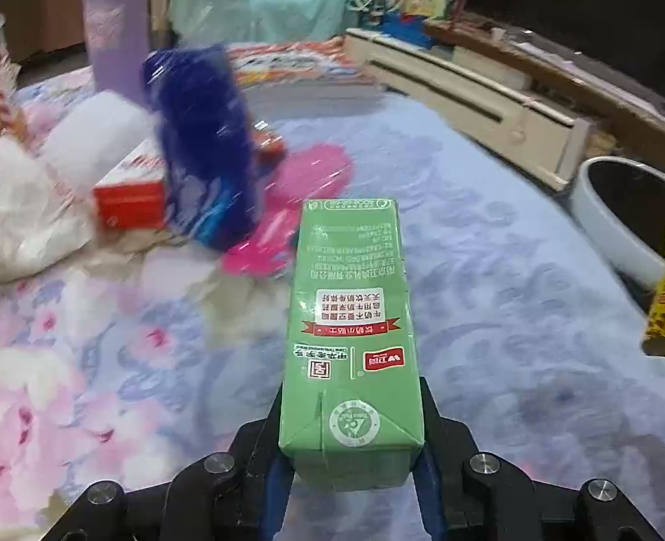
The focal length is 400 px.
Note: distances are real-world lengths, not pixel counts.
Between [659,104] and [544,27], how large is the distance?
479 millimetres

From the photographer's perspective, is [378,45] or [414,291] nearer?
[414,291]

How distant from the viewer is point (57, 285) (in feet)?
0.580

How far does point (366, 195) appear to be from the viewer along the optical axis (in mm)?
252

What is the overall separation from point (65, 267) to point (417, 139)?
0.933 feet

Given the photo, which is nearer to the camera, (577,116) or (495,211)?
(495,211)

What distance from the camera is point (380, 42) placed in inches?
58.98

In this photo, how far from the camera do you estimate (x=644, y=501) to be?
11.3cm

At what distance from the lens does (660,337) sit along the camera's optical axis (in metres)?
0.124

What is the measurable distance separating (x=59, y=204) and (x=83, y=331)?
0.068 metres

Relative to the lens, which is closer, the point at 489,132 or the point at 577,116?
the point at 577,116

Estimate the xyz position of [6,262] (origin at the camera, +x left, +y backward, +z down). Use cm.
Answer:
(17.6, -16.4, -0.7)

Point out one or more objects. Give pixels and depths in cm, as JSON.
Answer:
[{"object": "green carton", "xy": [348, 327], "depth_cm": 10.4}, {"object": "trash bin", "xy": [603, 206], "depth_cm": 24.3}, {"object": "floral tablecloth", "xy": [500, 263], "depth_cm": 21.4}]

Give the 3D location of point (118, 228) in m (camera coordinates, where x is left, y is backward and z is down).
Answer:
(0.126, -0.211, -0.025)

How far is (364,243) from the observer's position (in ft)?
0.409

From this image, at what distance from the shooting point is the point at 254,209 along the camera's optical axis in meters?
0.193

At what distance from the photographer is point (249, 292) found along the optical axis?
0.187m

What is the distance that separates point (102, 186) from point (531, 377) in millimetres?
247
